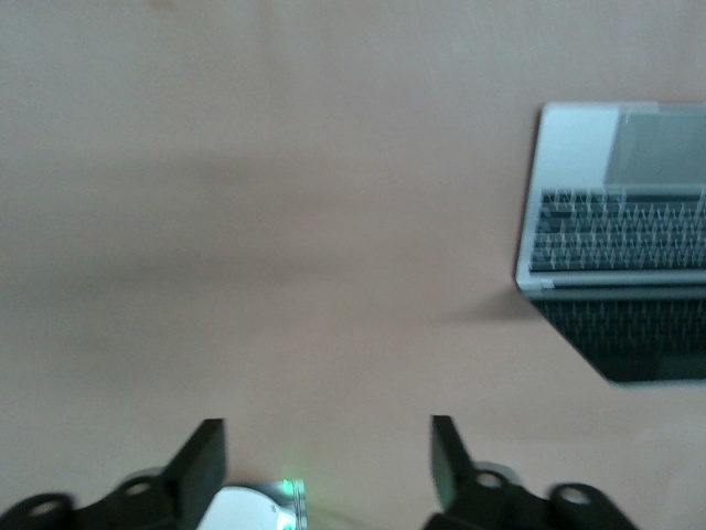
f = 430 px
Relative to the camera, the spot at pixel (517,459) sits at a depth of 64.8 centimeters.
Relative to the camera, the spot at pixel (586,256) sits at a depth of 51.6 centimeters.
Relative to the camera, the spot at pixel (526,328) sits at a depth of 55.6 centimeters.
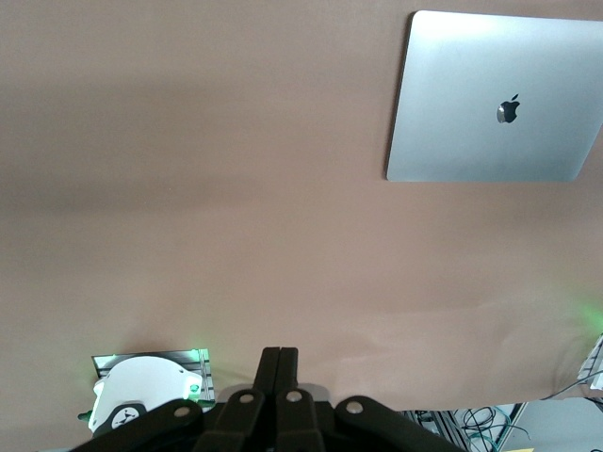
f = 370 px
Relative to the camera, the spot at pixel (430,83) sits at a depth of 45.7 centimeters.
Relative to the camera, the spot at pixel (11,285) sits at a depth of 53.4 centimeters.
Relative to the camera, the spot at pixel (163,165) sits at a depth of 47.1 centimeters.
